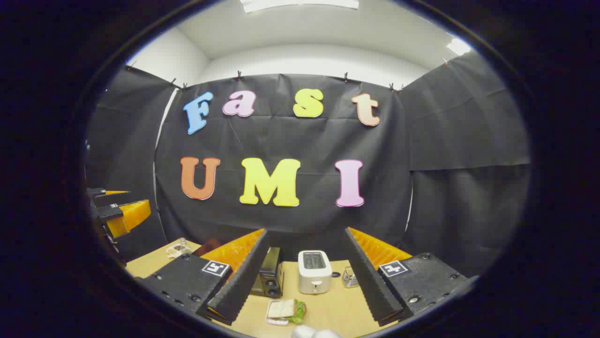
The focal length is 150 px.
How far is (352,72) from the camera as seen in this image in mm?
941

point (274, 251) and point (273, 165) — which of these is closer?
point (274, 251)

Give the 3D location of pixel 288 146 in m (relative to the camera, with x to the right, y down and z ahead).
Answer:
(-0.080, -0.168, 0.858)

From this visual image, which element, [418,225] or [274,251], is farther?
[418,225]

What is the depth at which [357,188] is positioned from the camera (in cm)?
82.3

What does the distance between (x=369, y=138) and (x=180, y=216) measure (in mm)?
1429

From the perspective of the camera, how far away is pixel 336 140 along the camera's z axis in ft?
2.828

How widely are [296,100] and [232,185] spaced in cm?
73.2

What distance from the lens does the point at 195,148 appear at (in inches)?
32.32

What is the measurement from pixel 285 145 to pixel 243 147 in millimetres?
259

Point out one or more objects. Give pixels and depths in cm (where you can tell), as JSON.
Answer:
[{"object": "white toaster", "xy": [314, 271], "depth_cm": 43.5}, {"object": "small glass container", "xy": [348, 278]}, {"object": "table", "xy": [328, 314]}, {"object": "small white plate", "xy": [277, 322]}, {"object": "oven", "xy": [269, 277], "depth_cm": 36.1}, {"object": "clear container", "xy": [178, 249]}]

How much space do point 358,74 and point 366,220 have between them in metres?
1.270

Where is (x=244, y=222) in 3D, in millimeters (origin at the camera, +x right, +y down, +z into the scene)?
(-339, 332, 789)

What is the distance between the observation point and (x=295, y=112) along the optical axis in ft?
2.881

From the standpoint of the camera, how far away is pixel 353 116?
0.889m

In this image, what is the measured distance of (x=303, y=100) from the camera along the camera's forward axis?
0.889 m

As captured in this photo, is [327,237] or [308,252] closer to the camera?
[308,252]

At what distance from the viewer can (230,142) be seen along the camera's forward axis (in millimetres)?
845
